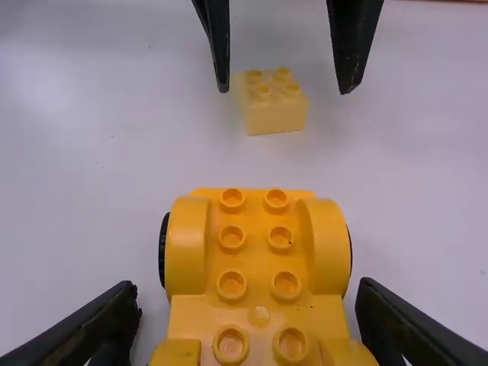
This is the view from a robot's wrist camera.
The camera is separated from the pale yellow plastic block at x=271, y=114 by 0.162 metres.
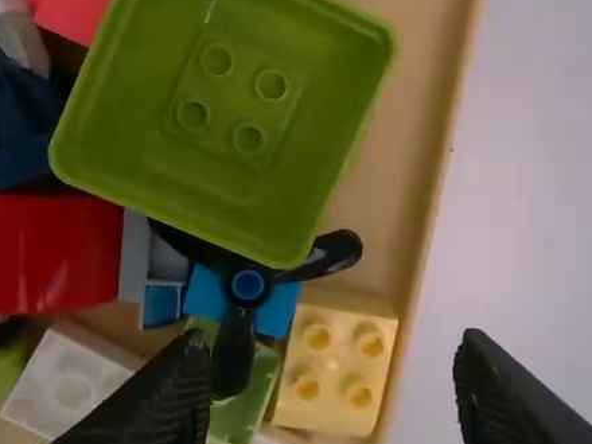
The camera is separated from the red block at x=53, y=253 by 0.141 metres.
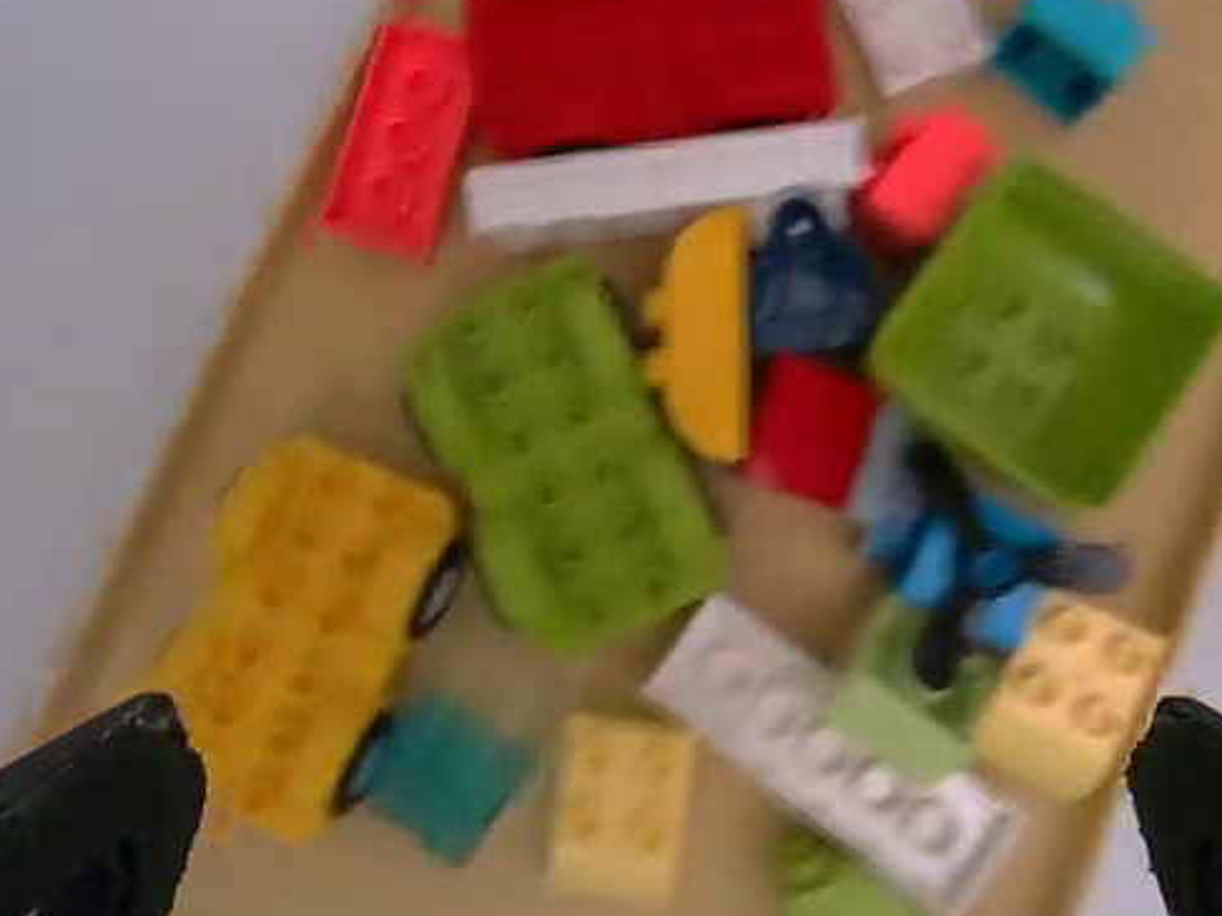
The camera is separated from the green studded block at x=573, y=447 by 0.257 metres.
